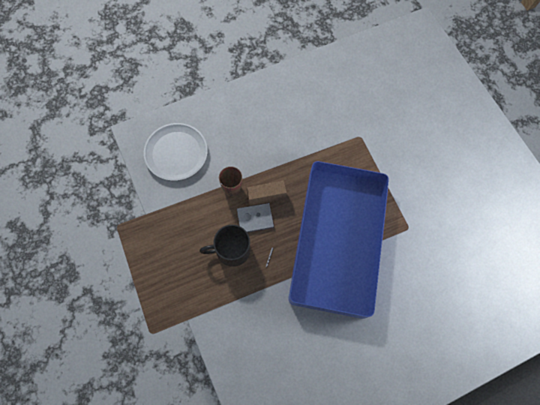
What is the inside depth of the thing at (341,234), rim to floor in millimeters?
about 52 mm
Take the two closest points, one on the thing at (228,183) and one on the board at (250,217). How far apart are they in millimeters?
about 36 mm
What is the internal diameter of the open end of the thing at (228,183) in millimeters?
about 55 mm
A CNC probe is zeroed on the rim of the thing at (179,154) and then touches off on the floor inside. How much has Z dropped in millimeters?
about 13 mm
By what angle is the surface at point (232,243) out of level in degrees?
about 0°
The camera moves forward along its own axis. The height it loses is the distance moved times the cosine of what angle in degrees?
about 19°
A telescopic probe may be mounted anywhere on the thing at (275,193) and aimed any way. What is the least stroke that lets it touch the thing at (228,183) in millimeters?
about 14 mm
